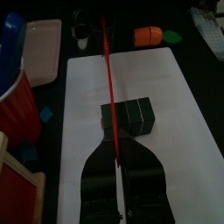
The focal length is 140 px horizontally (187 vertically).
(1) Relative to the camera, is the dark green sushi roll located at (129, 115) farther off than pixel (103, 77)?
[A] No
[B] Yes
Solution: A
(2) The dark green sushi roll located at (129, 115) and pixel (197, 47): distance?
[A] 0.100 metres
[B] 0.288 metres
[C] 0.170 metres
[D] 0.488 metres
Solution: B
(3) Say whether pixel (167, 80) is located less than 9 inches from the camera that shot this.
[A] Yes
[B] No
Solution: B
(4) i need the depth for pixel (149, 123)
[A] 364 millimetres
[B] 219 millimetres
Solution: B
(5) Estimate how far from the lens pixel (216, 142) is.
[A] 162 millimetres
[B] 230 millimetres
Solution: B
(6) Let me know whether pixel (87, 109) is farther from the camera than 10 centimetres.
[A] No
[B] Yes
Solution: B
